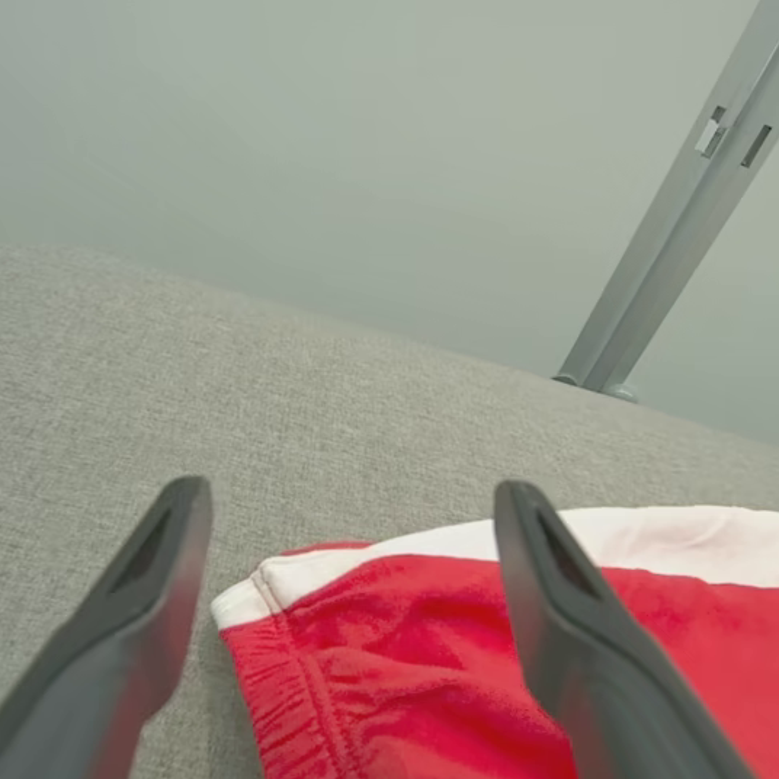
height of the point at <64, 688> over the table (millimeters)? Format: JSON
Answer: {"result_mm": 98}
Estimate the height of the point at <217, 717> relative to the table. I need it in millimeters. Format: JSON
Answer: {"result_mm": 0}
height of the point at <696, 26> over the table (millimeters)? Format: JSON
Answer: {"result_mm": 160}
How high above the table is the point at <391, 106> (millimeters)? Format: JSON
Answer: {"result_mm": 43}
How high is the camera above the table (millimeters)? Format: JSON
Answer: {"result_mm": 163}
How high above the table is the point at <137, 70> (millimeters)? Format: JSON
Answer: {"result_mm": 17}
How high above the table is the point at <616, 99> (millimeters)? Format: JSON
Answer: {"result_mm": 96}
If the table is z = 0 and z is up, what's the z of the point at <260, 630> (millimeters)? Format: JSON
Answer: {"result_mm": 21}
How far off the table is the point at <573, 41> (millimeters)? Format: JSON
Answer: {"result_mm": 125}
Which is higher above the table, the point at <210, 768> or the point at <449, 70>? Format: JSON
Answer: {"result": "point at <449, 70>"}
